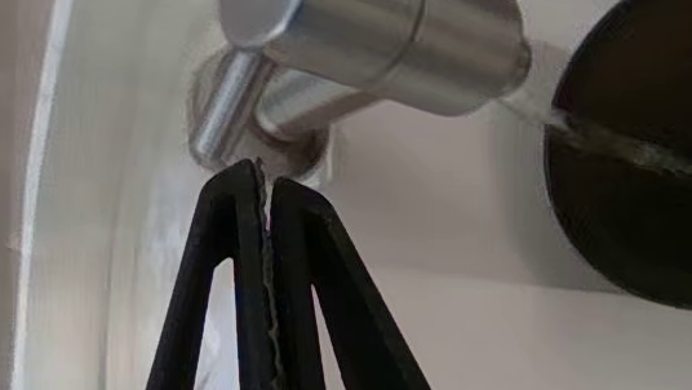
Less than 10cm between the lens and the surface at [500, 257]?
No
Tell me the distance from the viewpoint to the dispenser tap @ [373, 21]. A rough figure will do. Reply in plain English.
The z-distance from the camera to the dispenser tap @ [373, 21] is 14cm.
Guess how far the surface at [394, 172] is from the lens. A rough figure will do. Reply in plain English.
The camera sees the surface at [394, 172] at a depth of 20cm.
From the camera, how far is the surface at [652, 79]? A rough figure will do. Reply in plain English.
The picture puts the surface at [652, 79] at a depth of 22cm.
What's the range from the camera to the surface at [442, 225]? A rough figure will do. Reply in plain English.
The distance between the lens and the surface at [442, 225] is 21cm.
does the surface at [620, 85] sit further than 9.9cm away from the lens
Yes
